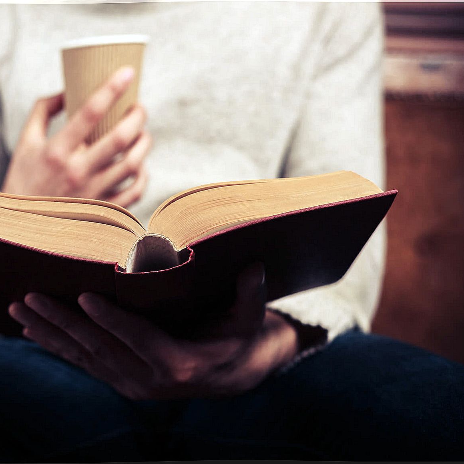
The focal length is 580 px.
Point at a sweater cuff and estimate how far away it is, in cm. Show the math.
Location: (312, 321)
Edge pixels: (276, 373), (338, 298)
Span in pixels = √((338 − 276)² + (373 − 298)²) = 97 px
Actual span ≈ 8.4 cm
Distance from the camera = focal length × actual span / span in pixels = 580 × 8.4 / 97 = 50.2 cm
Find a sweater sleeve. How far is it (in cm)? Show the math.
Location: (342, 147)
Edge pixels: (328, 341), (350, 3)
Span in pixels = √((350 − 328)² + (341 − 3)²) = 339 px
Actual span ≈ 35.6 cm
Distance from the camera = focal length × actual span / span in pixels = 580 × 35.6 / 339 = 60.9 cm
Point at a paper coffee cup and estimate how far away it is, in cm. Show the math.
Location: (97, 71)
Edge pixels: (85, 140), (114, 35)
Span in pixels = √((114 − 85)² + (140 − 35)²) = 109 px
Actual span ≈ 9.0 cm
Distance from the camera = focal length × actual span / span in pixels = 580 × 9.0 / 109 = 47.9 cm
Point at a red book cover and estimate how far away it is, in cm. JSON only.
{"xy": [153, 292], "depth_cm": 34.1}
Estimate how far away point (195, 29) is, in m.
0.652
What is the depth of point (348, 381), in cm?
45.9
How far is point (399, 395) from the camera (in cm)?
43.3
